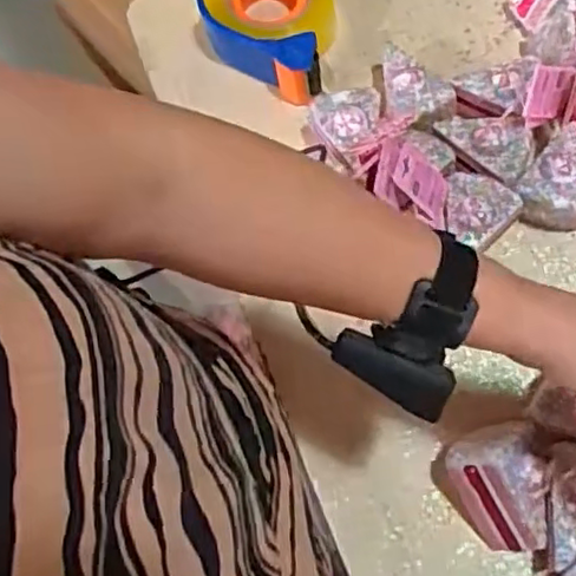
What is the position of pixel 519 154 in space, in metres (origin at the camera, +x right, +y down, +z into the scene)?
(0.203, -0.117, 0.602)

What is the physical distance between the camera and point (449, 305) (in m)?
0.37

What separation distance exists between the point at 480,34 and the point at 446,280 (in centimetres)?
41.7

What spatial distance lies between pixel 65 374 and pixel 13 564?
0.06 metres

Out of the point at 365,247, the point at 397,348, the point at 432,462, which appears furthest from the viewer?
the point at 432,462

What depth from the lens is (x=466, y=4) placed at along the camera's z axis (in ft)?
2.31

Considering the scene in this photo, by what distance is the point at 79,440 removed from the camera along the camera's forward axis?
0.855 feet

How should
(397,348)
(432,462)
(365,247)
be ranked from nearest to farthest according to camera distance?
(365,247)
(397,348)
(432,462)

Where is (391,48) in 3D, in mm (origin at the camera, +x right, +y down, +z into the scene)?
(98, -224, 653)

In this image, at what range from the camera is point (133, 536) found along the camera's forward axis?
11.01 inches

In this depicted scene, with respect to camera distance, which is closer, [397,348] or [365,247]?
[365,247]

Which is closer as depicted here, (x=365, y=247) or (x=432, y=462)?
(x=365, y=247)

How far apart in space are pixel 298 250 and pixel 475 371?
1.036 ft

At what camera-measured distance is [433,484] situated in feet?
1.96

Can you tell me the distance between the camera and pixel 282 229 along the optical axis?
349 mm

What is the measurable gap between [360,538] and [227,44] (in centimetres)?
45.2

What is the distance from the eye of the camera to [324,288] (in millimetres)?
366

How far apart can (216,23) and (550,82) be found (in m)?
0.32

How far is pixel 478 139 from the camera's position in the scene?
60.3 cm

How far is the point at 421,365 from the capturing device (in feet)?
1.32

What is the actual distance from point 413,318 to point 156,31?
50.3cm

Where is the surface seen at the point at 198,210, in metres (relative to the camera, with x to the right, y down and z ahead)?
(-0.038, -0.037, 0.339)
